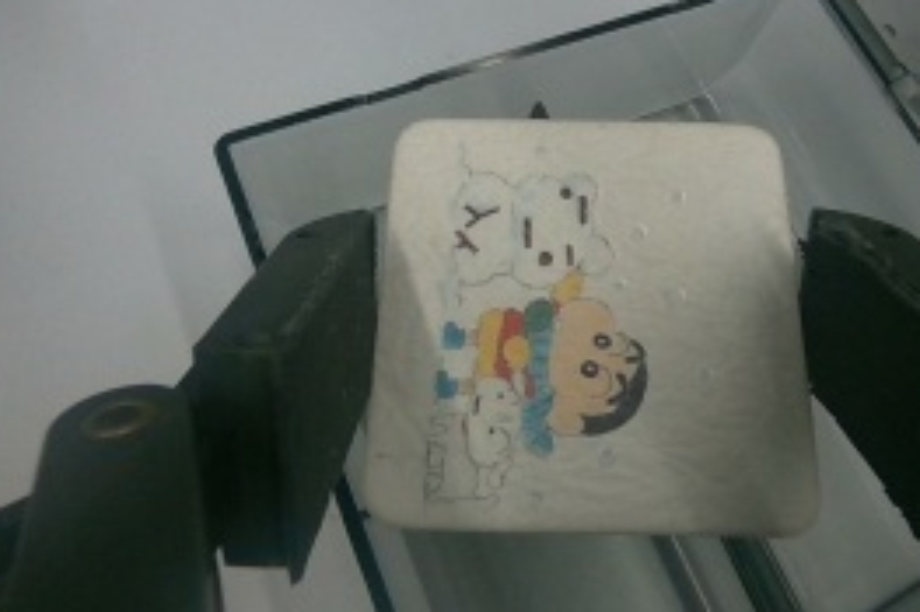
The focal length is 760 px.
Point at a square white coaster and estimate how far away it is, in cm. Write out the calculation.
Position in the image: (589, 393)
Edge pixels: (379, 328), (799, 328)
Size in the image = 799 − 379 = 420 px
Real size ≈ 4.9 cm
Depth = focal length × real size ÷ size in the image = 760 × 4.9 ÷ 420 = 8.9 cm
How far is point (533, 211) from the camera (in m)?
0.093
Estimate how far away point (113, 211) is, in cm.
16.0
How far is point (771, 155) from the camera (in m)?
0.096
